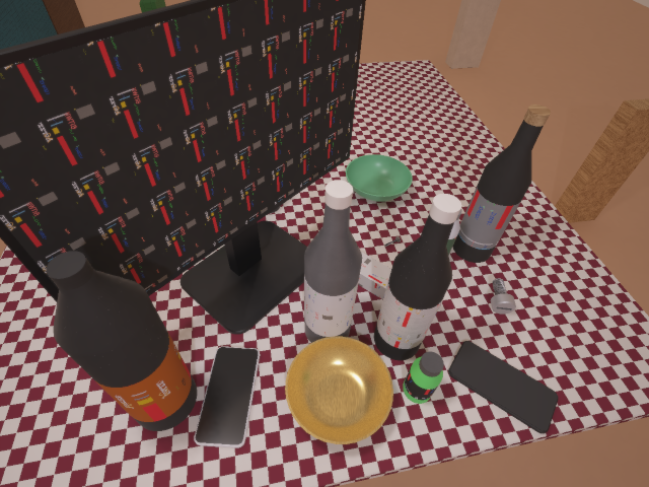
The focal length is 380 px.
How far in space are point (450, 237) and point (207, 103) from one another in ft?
1.499

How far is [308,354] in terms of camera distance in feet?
1.894

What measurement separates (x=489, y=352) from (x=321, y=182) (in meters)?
0.501

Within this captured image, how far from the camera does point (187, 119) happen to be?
0.428 meters

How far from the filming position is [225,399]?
0.551 meters

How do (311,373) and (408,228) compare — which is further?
(408,228)

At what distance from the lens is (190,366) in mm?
589

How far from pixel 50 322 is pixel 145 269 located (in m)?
0.272

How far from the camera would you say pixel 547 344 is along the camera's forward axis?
63.7 cm

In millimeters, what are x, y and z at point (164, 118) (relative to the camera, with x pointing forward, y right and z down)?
(407, -169, -132)

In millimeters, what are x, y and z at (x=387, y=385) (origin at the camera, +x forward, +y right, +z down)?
(546, 90, 201)

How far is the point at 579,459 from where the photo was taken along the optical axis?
1226 millimetres

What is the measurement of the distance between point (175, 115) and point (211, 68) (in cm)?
6.4

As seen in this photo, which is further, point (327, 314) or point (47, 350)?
point (47, 350)

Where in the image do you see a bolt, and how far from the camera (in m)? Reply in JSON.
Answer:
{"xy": [501, 298], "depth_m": 0.652}

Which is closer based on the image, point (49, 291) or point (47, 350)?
point (49, 291)

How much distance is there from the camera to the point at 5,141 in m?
0.310

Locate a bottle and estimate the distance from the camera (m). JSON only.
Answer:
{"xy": [121, 342], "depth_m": 0.361}

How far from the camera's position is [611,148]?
160.2 cm
